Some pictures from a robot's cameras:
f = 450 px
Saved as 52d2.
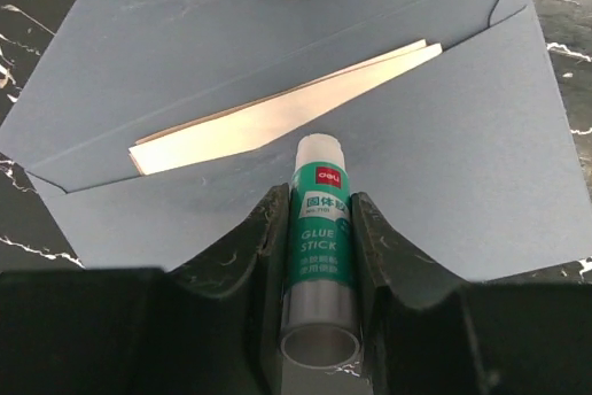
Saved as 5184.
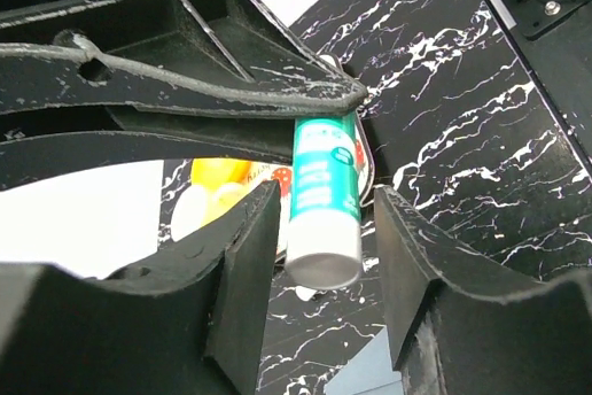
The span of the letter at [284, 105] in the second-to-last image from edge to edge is 15mm.
